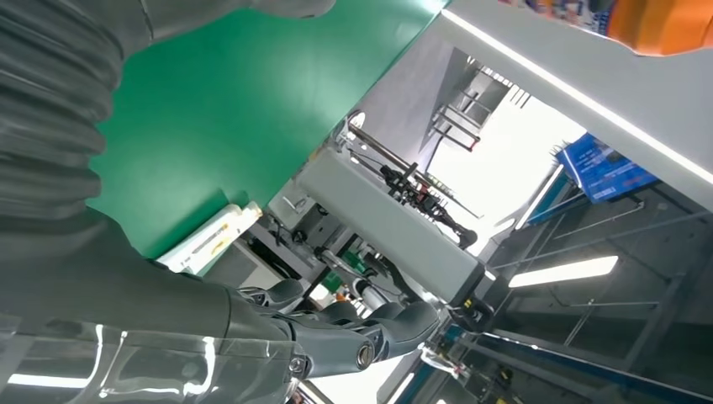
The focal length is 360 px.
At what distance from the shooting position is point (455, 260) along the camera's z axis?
1539 mm

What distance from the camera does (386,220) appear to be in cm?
155.7

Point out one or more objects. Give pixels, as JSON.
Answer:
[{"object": "white tubes", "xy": [210, 240]}, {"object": "green bench", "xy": [227, 101]}]

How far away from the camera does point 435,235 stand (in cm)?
154.8

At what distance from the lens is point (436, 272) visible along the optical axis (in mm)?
1535
